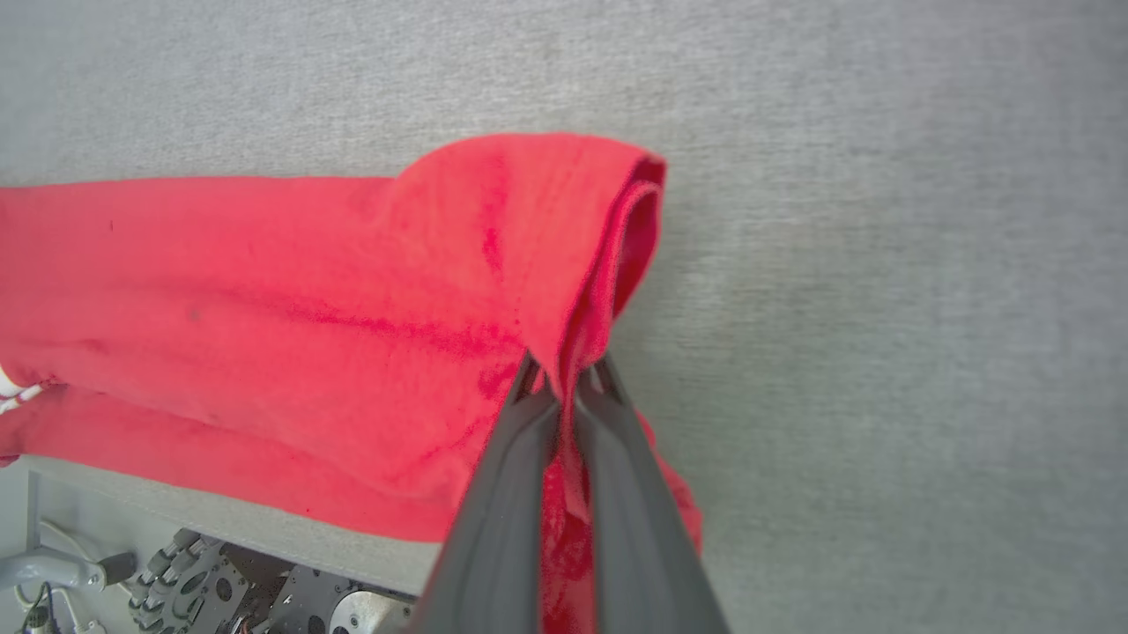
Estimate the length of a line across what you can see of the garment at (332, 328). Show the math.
Physical span ≈ 13.6 cm
Edge pixels: (332, 178), (332, 522)
Apparent span = 522 - 178 = 344 px
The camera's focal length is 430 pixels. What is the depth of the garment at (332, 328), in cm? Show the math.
Distance from the camera = focal length × physical span / apparent span = 430 × 13.6 / 344 = 17.0 cm
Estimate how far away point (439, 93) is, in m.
0.147
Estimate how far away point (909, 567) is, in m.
0.115
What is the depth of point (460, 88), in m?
0.145
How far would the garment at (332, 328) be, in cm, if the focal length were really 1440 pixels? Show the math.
Distance from the camera = focal length × physical span / apparent span = 1440 × 13.6 / 344 = 56.9 cm
